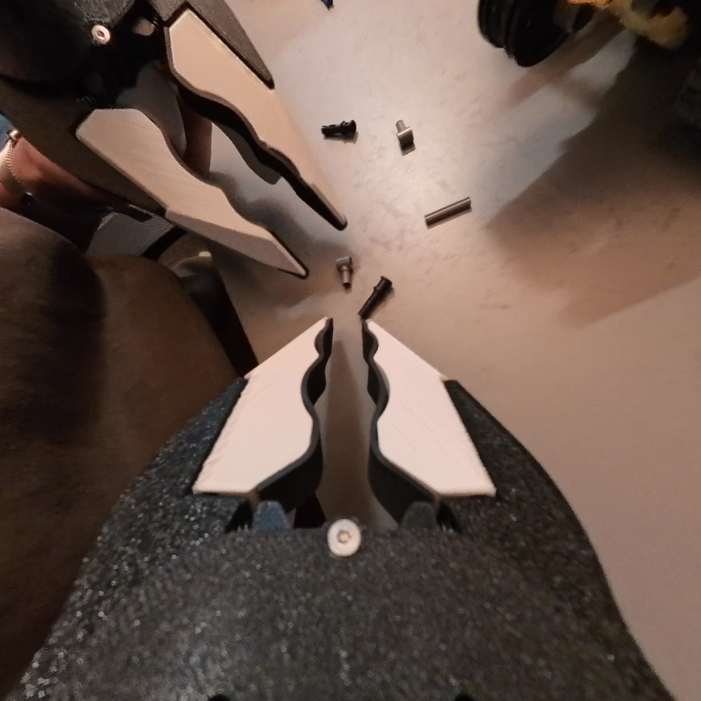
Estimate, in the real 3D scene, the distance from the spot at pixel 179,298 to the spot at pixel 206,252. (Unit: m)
About 0.049 m apart.
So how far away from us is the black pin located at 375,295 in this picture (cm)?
It's 15.4 cm away.
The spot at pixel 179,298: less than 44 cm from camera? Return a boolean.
True
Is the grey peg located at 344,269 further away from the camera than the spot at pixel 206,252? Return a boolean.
False
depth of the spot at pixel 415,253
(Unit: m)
It's roughly 0.157 m from the lens.
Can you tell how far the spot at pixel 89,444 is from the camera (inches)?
5.0 in from the camera.
